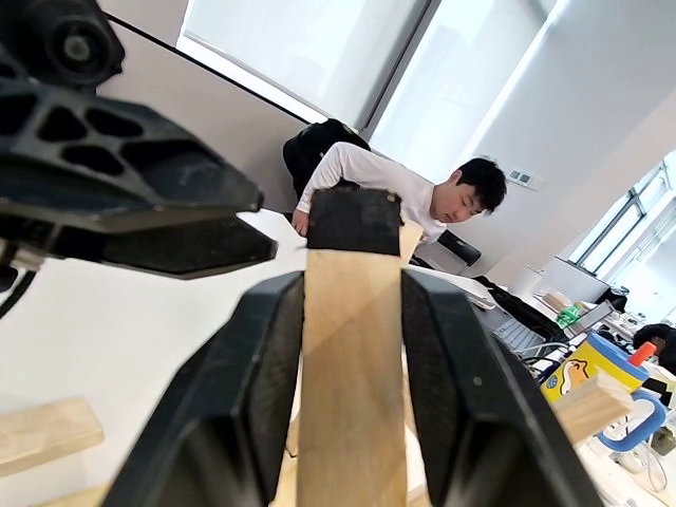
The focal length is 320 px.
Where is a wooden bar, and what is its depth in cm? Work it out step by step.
Location: (354, 370)
Edges: (303, 345), (400, 350)
Size in the image = √((400 - 303)² + (350 - 345)²) = 97 px
True size ≈ 2.7 cm
Depth = focal length · true size / size in the image = 320 · 2.7 / 97 = 8.9 cm
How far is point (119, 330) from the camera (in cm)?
33.3
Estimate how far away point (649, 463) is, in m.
0.70
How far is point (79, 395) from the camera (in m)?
0.26
